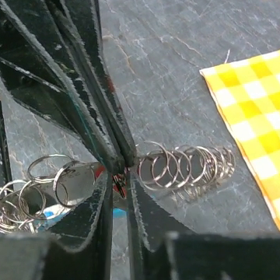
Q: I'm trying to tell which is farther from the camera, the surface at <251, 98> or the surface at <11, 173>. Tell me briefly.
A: the surface at <251, 98>
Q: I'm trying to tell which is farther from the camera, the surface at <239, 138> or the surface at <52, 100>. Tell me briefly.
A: the surface at <239, 138>
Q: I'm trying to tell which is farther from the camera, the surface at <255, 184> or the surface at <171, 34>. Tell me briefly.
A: the surface at <171, 34>
